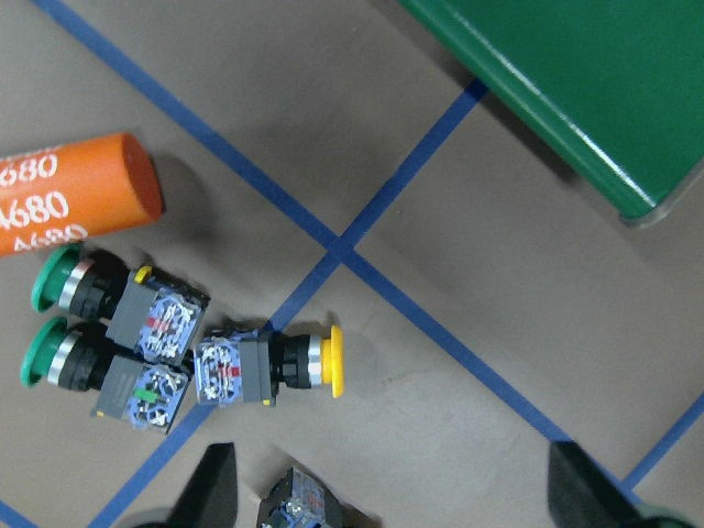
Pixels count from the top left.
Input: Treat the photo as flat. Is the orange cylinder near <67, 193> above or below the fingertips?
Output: above
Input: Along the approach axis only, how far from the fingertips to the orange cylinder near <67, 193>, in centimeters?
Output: ~7.6 centimetres
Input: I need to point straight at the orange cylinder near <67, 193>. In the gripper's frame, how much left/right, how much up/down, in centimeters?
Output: 14.1 centimetres left; 8.3 centimetres up
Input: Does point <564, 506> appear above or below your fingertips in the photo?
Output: below
